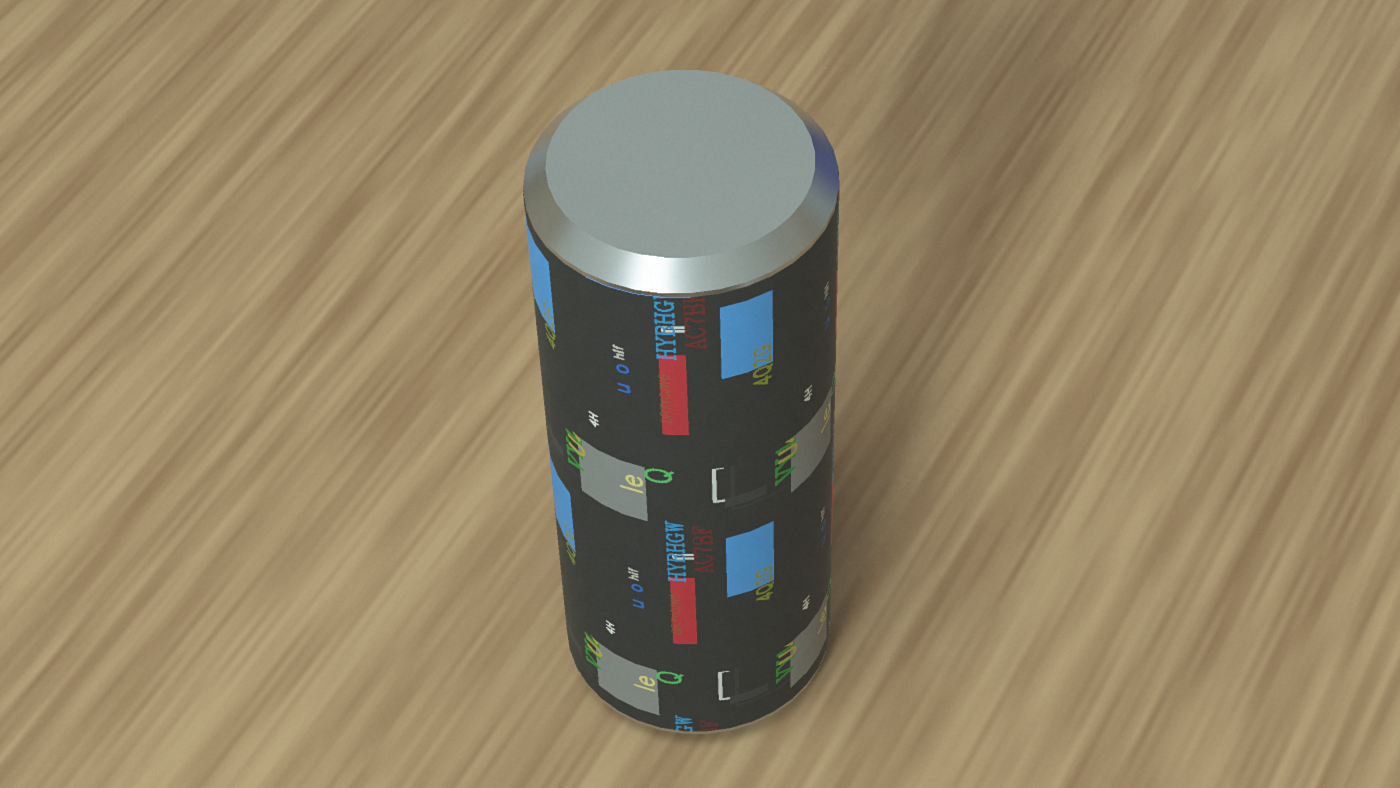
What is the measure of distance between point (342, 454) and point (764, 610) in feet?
0.401

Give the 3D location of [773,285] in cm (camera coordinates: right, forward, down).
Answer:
(1.2, 44.8, -1.8)

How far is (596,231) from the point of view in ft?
1.467

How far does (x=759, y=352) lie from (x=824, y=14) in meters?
0.242

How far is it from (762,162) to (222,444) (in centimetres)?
18.6

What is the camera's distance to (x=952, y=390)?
60.1cm

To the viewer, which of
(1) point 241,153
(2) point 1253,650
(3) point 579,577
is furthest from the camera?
(1) point 241,153

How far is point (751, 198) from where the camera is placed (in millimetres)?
451

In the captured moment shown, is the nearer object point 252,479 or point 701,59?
point 252,479

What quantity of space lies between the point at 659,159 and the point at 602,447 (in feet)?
0.177

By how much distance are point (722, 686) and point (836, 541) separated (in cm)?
5.9

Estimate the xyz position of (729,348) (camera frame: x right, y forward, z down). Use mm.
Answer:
(5, 455, -8)

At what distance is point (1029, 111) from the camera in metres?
0.658

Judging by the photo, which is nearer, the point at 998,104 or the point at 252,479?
the point at 252,479

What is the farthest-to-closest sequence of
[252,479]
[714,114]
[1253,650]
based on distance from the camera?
[252,479] → [1253,650] → [714,114]

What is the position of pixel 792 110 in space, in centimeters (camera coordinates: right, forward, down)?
(1.6, 46.5, -4.8)

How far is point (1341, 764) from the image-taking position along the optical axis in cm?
53.5

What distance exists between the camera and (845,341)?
24.04 inches

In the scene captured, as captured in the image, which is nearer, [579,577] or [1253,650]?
[579,577]

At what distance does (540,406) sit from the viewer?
600 mm

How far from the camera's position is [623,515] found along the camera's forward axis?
0.491 m

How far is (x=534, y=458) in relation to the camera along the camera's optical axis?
591 mm

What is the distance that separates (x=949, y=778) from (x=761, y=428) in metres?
0.100
